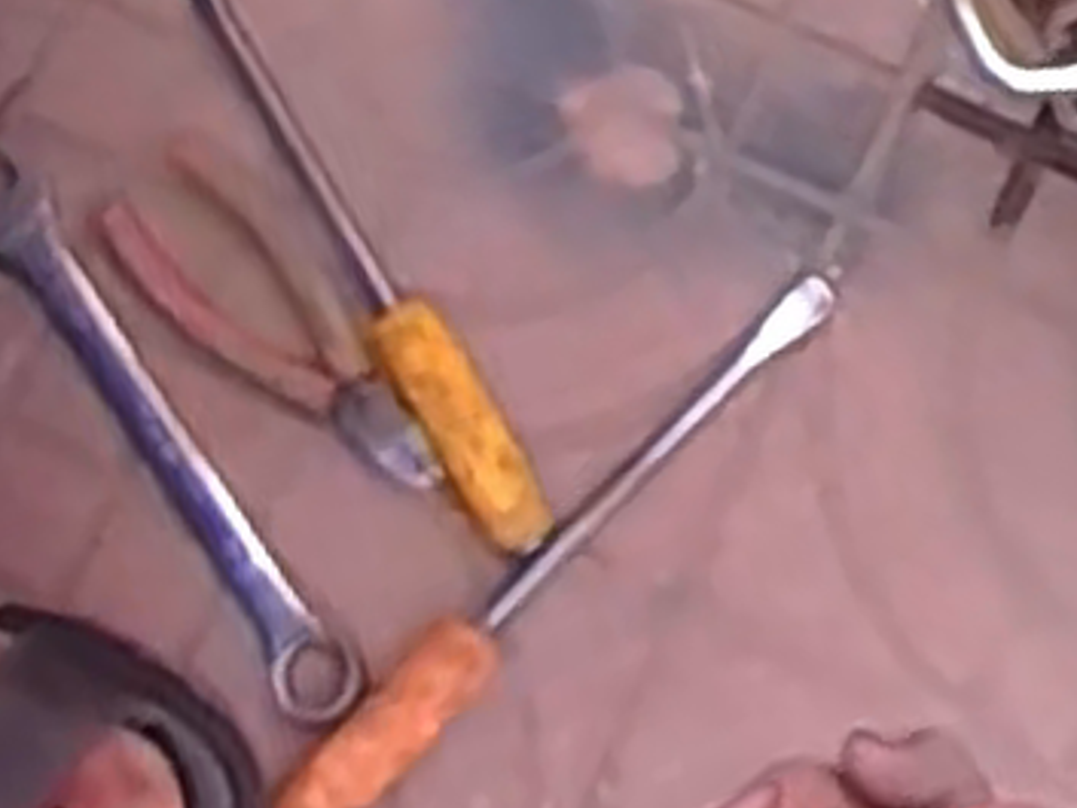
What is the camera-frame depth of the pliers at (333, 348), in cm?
74.9
